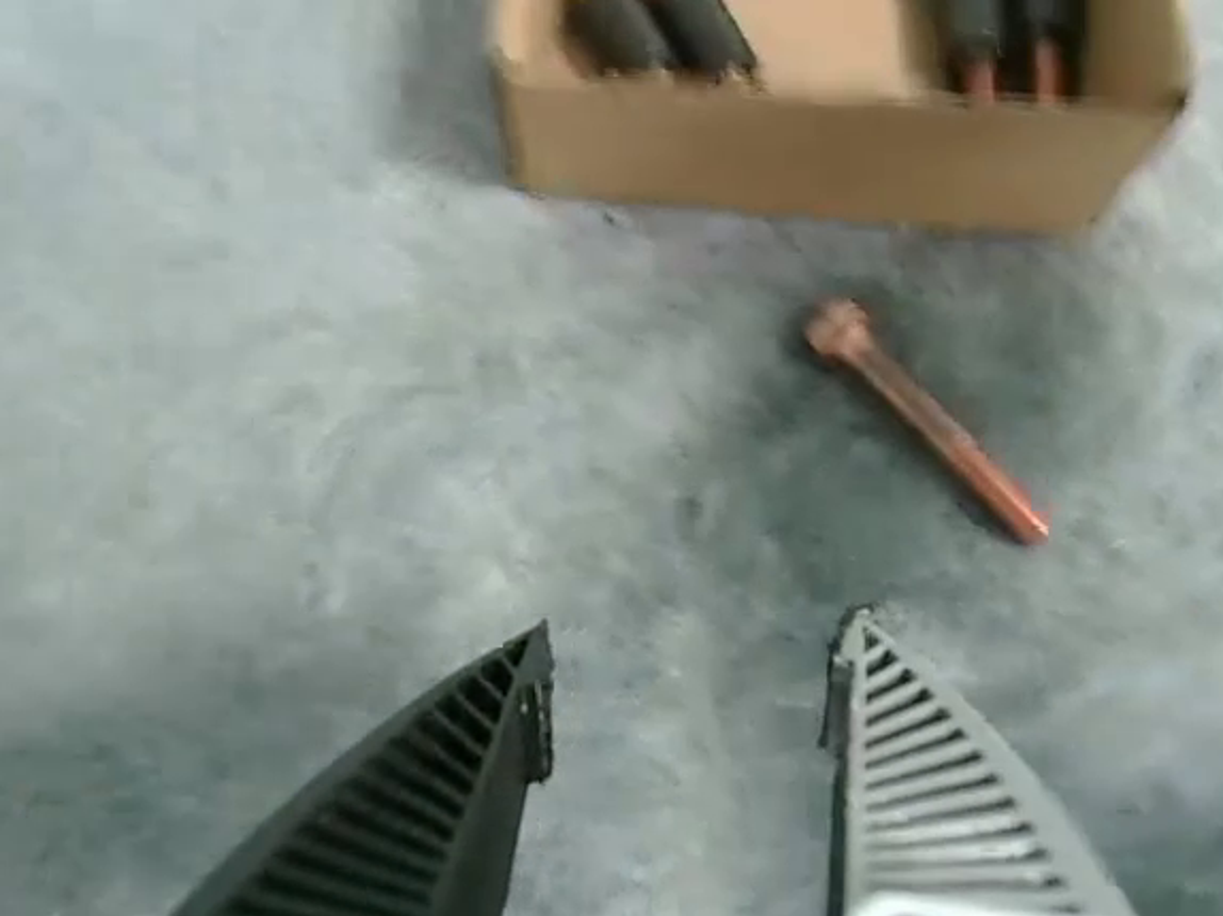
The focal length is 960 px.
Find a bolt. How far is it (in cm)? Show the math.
Location: (925, 422)
Edges: (818, 309), (1047, 538)
Size in pixels = √((1047 - 818)² + (538 - 309)²) = 324 px
Physical size ≈ 7.7 cm
Distance = focal length · physical size / size in pixels = 960 · 7.7 / 324 = 22.8 cm
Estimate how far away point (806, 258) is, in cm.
24.8
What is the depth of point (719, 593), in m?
0.23
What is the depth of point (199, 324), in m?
0.25
